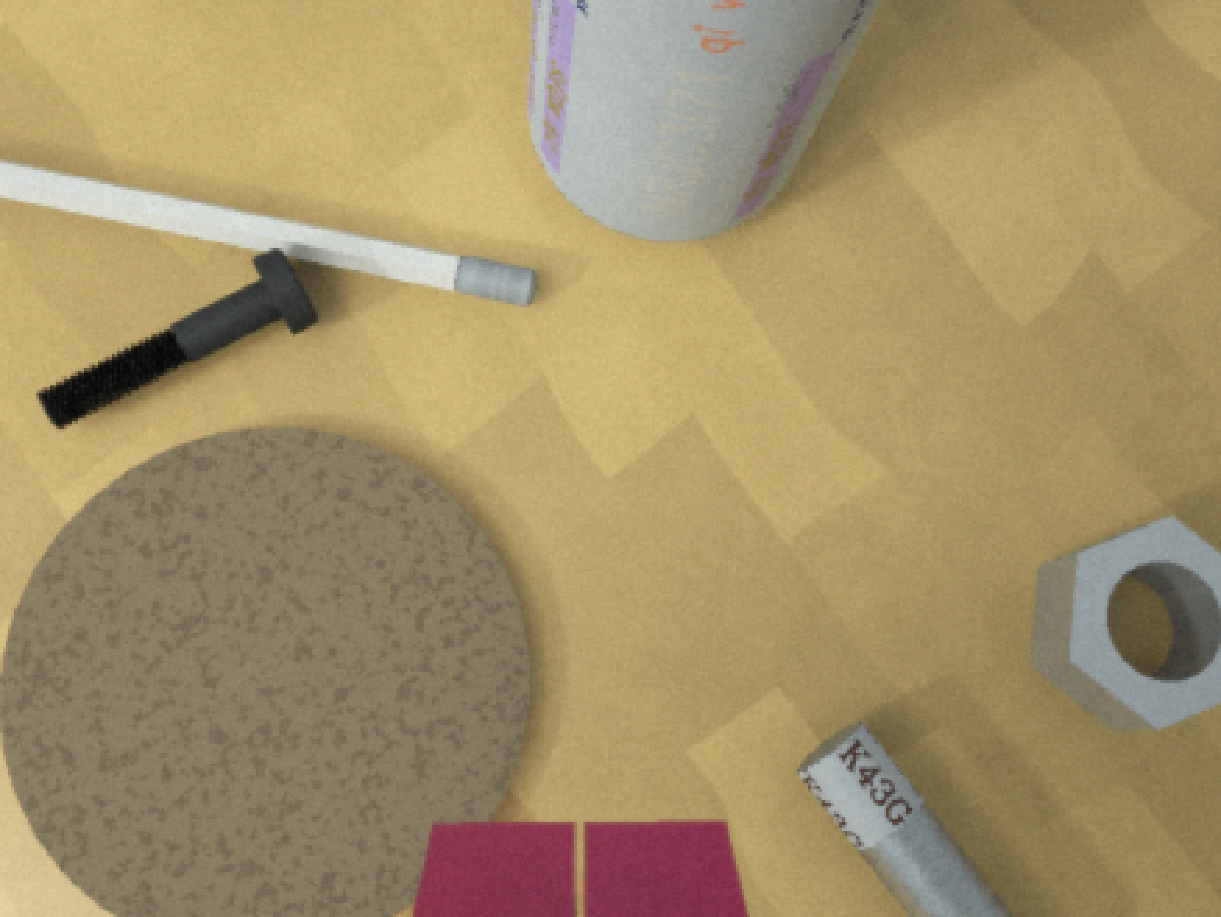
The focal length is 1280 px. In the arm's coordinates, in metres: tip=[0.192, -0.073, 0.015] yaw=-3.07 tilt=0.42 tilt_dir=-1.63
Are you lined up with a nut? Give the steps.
Nut: pixel (1194, 611)
Where the gripper would land: (543, 818)
Gap right in the image ~ 0.116 m
Gap up in the image ~ 0.035 m
Image right, in the arm's axes = (cos(yaw), sin(yaw)) = (cos(-3.07), sin(-3.07)) = (-0.997, -0.072)
Image up, in the arm's axes = (-sin(yaw), cos(yaw)) = (0.072, -0.997)
Move = gap right * image right + gap up * image up = 0.116 * (-0.997, -0.072) + 0.035 * (0.072, -0.997) = (-0.113, -0.043) m
New position = tip + move = (0.192, -0.073) + (-0.113, -0.043) = (0.079, -0.116) m
Distance to move = sqrt((-0.113)**2 + (-0.043)**2) = 0.121 m
Lined up (within 0.02 m)? 0.121 >= 0.02, so no
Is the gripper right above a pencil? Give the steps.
Pencil: pixel (204, 221)
Where the gripper would land: (543, 818)
Gap right in the image ~ -0.062 m
Gap up in the image ~ 0.106 m
Image right, in the arm's axes = (cos(yaw), sin(yaw)) = (cos(-3.07), sin(-3.07)) = (-0.997, -0.072)
Image up, in the arm's axes = (-sin(yaw), cos(yaw)) = (0.072, -0.997)
Move = gap right * image right + gap up * image up = -0.062 * (-0.997, -0.072) + 0.106 * (0.072, -0.997) = (0.069, -0.101) m
New position = tip + move = (0.192, -0.073) + (0.069, -0.101) = (0.261, -0.174) m
Distance to move = sqrt(0.069**2 + (-0.101)**2) = 0.122 m
Lined up (within 0.02 m)? 0.122 >= 0.02, so no
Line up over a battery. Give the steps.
Battery: pixel (924, 868)
Where the gripper would land: (543, 818)
Gap right in the image ~ 0.062 m
Gap up in the image ~ -0.007 m
Image right, in the arm's axes = (cos(yaw), sin(yaw)) = (cos(-3.07), sin(-3.07)) = (-0.997, -0.072)
Image up, in the arm's axes = (-sin(yaw), cos(yaw)) = (0.072, -0.997)
Move = gap right * image right + gap up * image up = 0.062 * (-0.997, -0.072) + (-0.007) * (0.072, -0.997) = (-0.062, 0.003) m
New position = tip + move = (0.192, -0.073) + (-0.062, 0.003) = (0.130, -0.070) m
Distance to move = sqrt((-0.062)**2 + 0.003**2) = 0.062 m
Already lined up (within 0.02 m)? 0.062 >= 0.02, so no
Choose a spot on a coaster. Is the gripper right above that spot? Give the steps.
Coaster: pixel (260, 689)
Where the gripper would land: (543, 818)
Gap right in the image ~ -0.049 m
Gap up in the image ~ 0.023 m
Image right, in the arm's axes = (cos(yaw), sin(yaw)) = (cos(-3.07), sin(-3.07)) = (-0.997, -0.072)
Image up, in the arm's axes = (-sin(yaw), cos(yaw)) = (0.072, -0.997)
Move = gap right * image right + gap up * image up = -0.049 * (-0.997, -0.072) + 0.023 * (0.072, -0.997) = (0.051, -0.019) m
New position = tip + move = (0.192, -0.073) + (0.051, -0.019) = (0.243, -0.092) m
Distance to move = sqrt(0.051**2 + (-0.019)**2) = 0.054 m
Lined up (within 0.02 m)? 0.054 >= 0.02, so no
